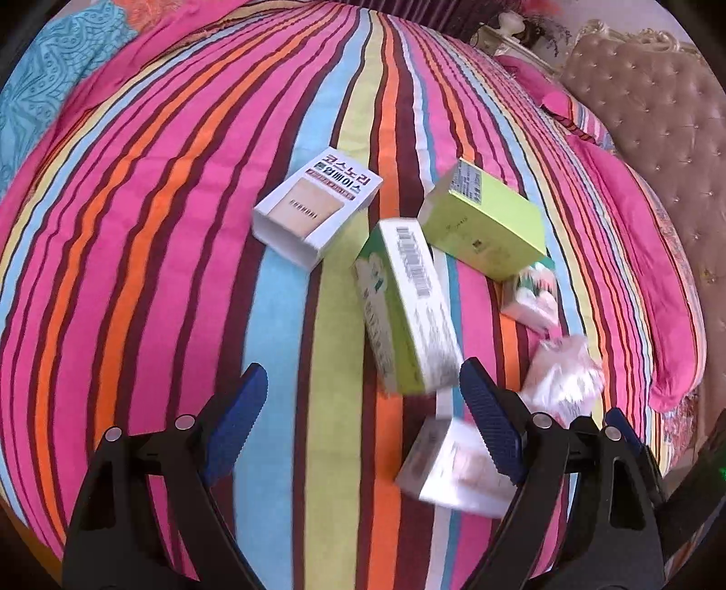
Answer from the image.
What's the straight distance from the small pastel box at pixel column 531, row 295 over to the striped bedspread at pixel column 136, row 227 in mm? About 297 mm.
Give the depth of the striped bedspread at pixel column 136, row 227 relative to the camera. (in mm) About 145 mm.
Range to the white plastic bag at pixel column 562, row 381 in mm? About 151 mm.
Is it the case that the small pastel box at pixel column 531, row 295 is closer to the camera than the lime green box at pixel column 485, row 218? Nope.
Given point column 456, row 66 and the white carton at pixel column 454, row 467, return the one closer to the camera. The white carton at pixel column 454, row 467.
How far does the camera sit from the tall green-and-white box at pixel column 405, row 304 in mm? About 121 mm.
